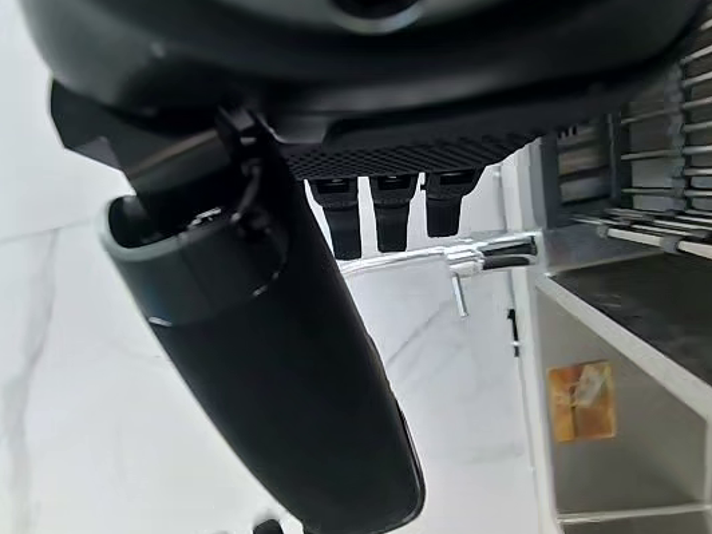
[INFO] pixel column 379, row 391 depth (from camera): 7 centimeters
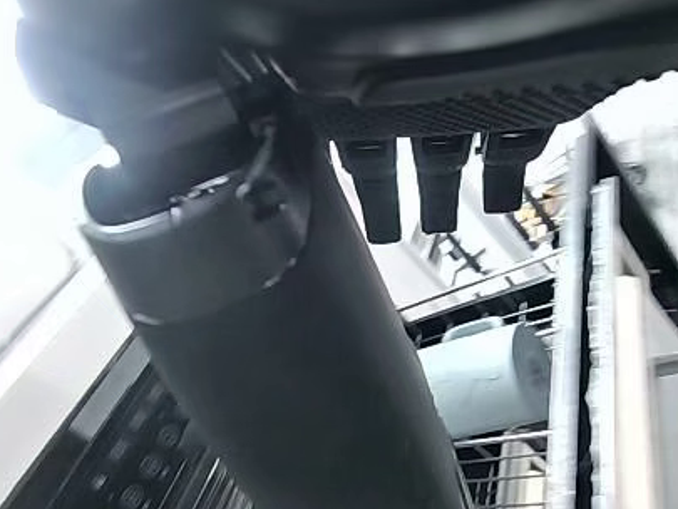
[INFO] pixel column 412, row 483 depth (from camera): 8 centimeters
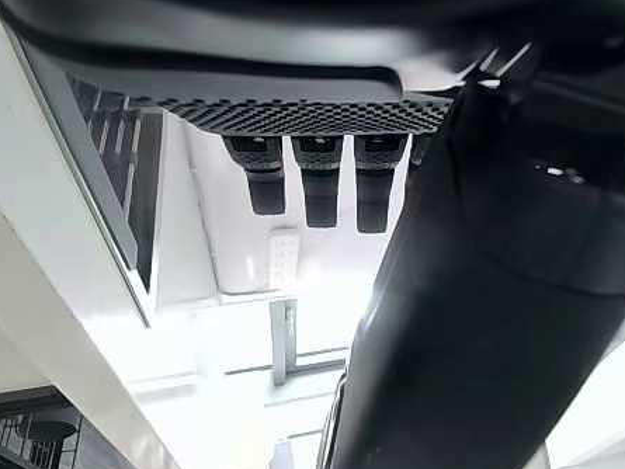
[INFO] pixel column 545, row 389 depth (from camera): 6 centimeters
